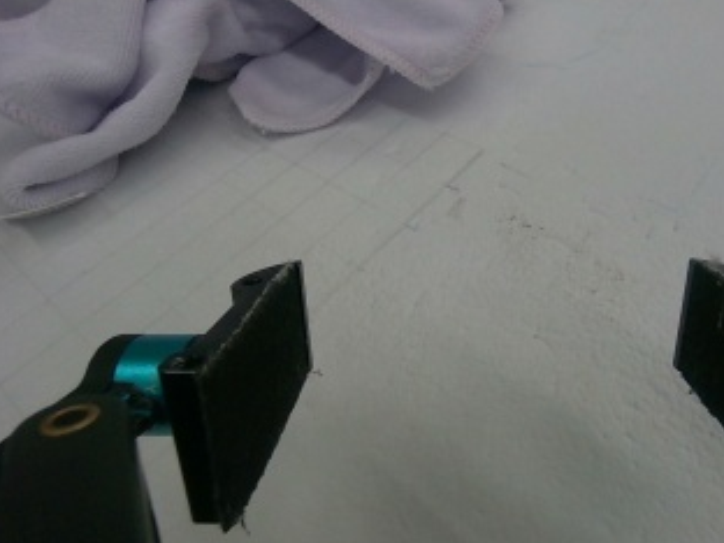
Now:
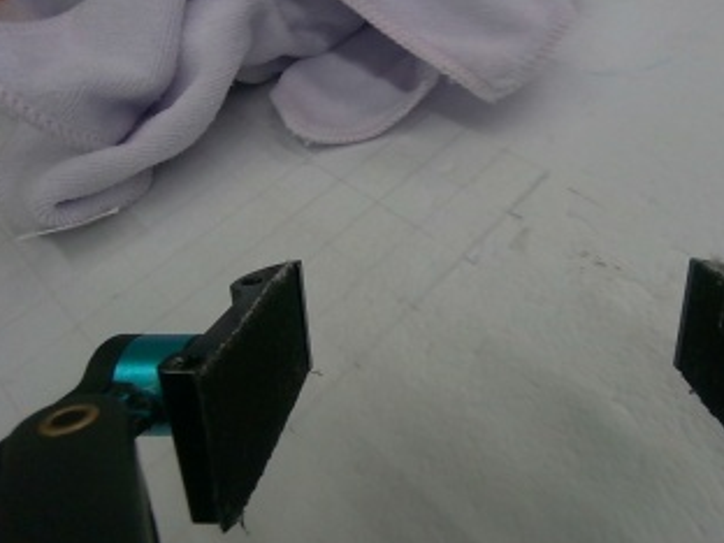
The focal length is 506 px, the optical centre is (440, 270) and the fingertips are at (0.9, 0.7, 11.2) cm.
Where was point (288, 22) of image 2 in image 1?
[244, 22]
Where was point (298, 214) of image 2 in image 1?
[255, 195]
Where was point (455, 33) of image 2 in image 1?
[394, 28]
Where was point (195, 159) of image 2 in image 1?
[158, 149]
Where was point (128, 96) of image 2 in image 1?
[93, 88]
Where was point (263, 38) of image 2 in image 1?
[220, 37]
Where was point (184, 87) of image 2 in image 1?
[146, 80]
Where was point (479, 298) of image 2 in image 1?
[418, 258]
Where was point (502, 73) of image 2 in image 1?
[437, 62]
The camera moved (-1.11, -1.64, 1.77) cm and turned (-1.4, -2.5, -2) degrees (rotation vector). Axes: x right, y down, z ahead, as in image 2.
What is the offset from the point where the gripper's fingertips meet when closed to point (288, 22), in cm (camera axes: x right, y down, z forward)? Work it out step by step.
In image 1: (244, 22)
Lens distortion: small
Corrected for the turn = (244, 22) rotated by (1.4, 2.5, 2) degrees = (276, 4)
Parallax in y = 4 − 22 = -18 px
Pixels from centre = 4 − 270 = -266 px
Depth = (focal length × move down − pixels from centre × move ahead) / parallax = (506 × (-1.64) − (-266) × 1.77) / (-18) = (-829.84 − (-470.82)) / (-18) = -359.02 / (-18) = 19.9 cm
Right of the camera = (x − centre x) × depth / focal length = (288 − 440) × 19.9 / 506 = -6.0 cm
Down from the camera = (y − centre y) × depth / focal length = (22 − 270) × 19.9 / 506 = -9.8 cm
From the fingertips = (right, down, depth) − fingertips = (-6.0, -9.8, 19.9) − (0.9, 0.7, 11.2) = (-6.9, -10.5, 8.7) cm
Would the fingertips close on that exact spot? no
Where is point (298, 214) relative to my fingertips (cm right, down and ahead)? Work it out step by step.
In image 1: (255, 195)
Lens distortion: small
Corrected for the turn = (255, 195) rotated by (1.4, 2.5, 2) degrees = (282, 178)
Parallax in y = 178 − 214 = -36 px
Pixels from centre = 178 − 270 = -92 px
Depth = (focal length × move down − pixels from centre × move ahead) / parallax = (506 × (-1.64) − (-92) × 1.77) / (-36) = (-829.84 − (-162.84)) / (-36) = -667 / (-36) = 18.5 cm
Right of the camera = (x − centre x) × depth / focal length = (298 − 440) × 18.5 / 506 = -5.2 cm
Down from the camera = (y − centre y) × depth / focal length = (214 − 270) × 18.5 / 506 = -2.0 cm
From the fingertips = (right, down, depth) − fingertips = (-5.2, -2.0, 18.5) − (0.9, 0.7, 11.2) = (-6.1, -2.7, 7.3) cm
Would the fingertips close on that exact spot? no
